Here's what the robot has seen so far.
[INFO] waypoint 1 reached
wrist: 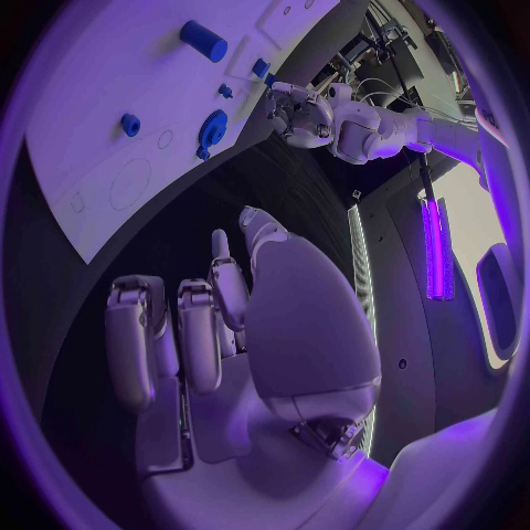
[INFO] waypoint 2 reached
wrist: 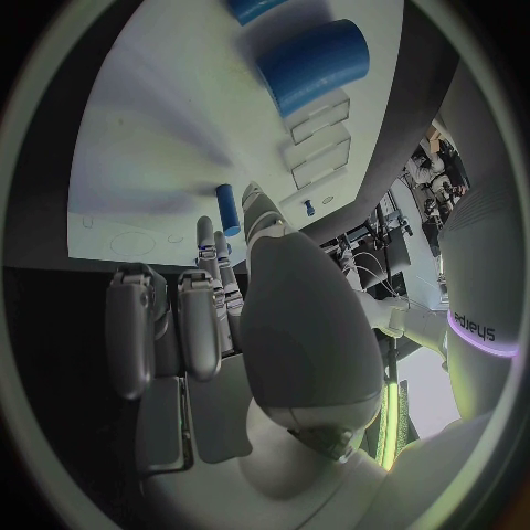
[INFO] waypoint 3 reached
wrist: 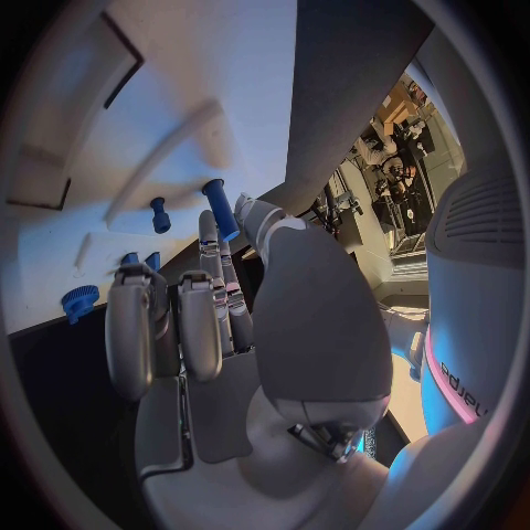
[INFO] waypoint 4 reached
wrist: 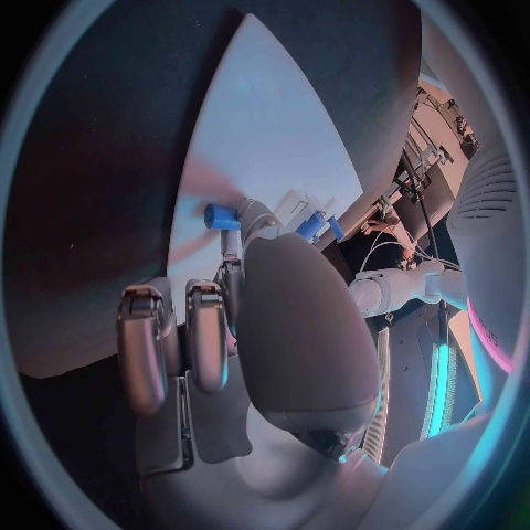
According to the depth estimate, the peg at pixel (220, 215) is 4.0in from the camera.
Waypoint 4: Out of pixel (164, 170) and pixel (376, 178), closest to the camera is pixel (164, 170).
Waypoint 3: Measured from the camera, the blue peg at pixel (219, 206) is 4.4in away.
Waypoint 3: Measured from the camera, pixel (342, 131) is 6.0in away.
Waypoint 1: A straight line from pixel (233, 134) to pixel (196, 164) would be 4.6in long.
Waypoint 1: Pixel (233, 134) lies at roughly 11.3in from the camera.
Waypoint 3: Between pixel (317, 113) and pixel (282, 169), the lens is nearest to pixel (317, 113).
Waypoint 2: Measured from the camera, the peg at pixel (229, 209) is 5.1in away.
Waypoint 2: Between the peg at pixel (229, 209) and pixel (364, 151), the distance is 7.6in.
